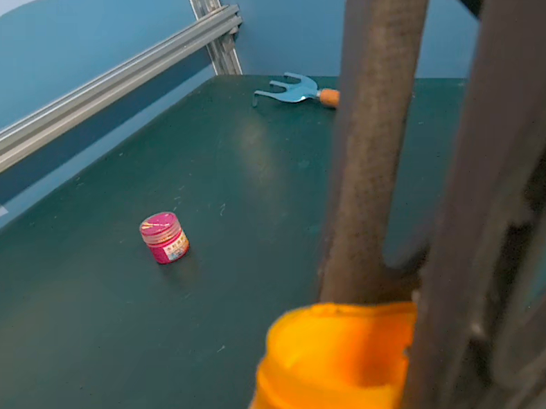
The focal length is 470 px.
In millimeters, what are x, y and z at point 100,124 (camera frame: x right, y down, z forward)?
(-215, -100, 682)

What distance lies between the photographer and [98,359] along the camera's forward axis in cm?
39.9

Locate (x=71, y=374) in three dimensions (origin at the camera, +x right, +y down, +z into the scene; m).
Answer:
(-0.140, 0.116, 0.396)

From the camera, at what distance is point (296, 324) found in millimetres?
76

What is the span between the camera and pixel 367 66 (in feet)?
0.234

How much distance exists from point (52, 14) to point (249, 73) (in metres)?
0.300

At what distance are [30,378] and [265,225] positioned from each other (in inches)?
8.11

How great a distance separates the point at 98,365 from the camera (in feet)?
1.298

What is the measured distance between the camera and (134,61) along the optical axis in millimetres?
687

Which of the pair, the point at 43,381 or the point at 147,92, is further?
the point at 147,92

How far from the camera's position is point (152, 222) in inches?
18.27

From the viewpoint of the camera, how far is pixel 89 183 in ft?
2.046

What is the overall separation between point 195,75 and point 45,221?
0.318m

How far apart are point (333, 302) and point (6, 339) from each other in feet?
1.427

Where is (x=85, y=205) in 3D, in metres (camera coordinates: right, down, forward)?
(-0.198, -0.001, 0.586)

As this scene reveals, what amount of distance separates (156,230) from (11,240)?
0.669ft

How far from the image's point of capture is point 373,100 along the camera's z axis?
73mm

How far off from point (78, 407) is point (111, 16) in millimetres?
500

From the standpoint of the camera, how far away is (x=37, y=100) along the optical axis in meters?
0.643
